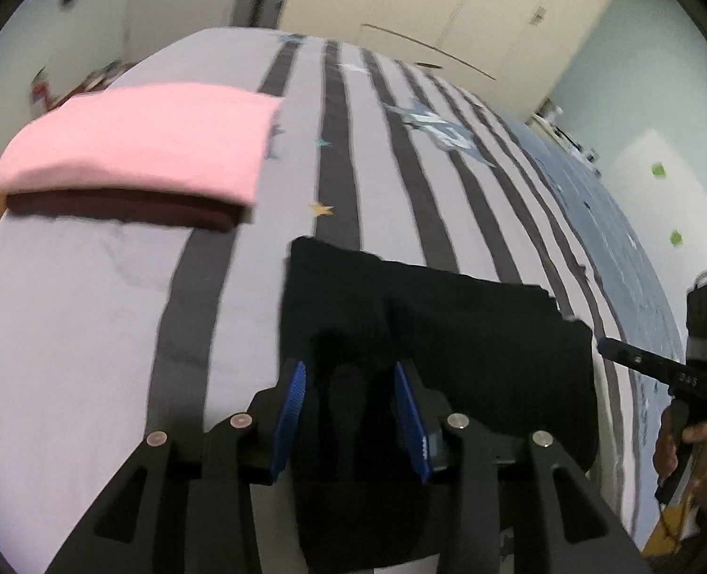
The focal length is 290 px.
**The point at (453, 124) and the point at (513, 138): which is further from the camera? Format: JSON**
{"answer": "point at (513, 138)"}

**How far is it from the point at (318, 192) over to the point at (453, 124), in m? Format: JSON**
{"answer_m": 0.412}

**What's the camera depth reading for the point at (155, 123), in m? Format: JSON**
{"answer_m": 0.182}

